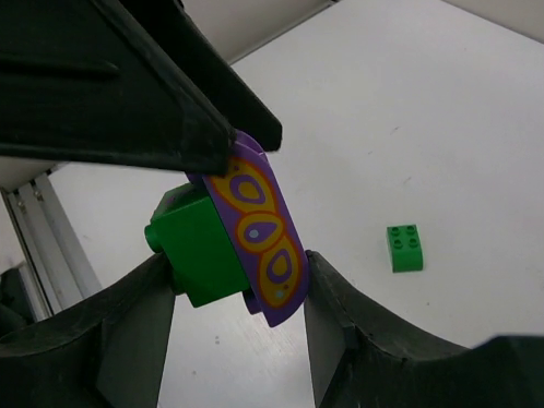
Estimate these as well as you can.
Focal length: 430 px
Camera distance of pixel column 155, row 70 (centimeters)? Just the number.
10.5
Work out whether pixel column 177, row 279 or pixel column 162, row 107 is the more distant one.
pixel column 177, row 279
Pick the nearer of pixel column 504, row 299 and pixel column 13, row 196.
pixel column 504, row 299
Estimate how far from the lens pixel column 284, row 379 is. (in centimeters) Just the number.
42.3
I'd like the distance from the camera to pixel column 500, row 232. (in centimeters) Just the number.
47.5
